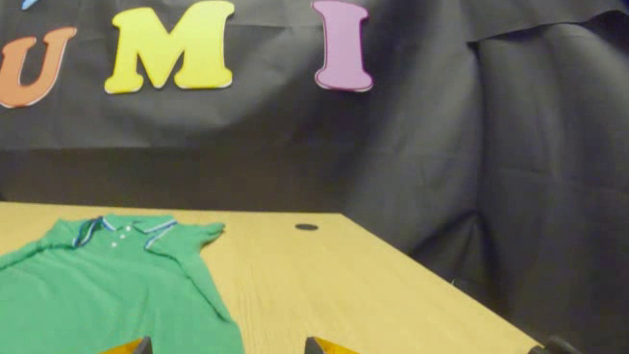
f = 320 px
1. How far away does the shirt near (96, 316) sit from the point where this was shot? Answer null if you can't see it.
Roughly 9.6 inches.
